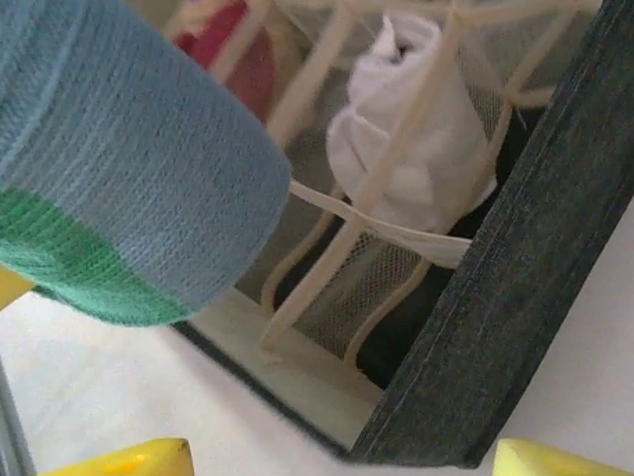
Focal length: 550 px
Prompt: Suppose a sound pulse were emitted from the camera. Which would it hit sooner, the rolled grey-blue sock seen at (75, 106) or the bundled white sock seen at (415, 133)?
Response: The rolled grey-blue sock.

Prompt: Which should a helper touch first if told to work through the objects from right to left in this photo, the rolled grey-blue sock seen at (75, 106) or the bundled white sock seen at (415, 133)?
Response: The bundled white sock.

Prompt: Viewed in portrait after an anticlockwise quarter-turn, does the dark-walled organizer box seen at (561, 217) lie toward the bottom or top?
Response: Top.

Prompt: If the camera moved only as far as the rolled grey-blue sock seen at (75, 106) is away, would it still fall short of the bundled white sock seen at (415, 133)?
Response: Yes.

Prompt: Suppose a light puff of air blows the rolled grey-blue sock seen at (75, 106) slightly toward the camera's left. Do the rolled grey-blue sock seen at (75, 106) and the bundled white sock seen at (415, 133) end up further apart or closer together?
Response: Further apart.

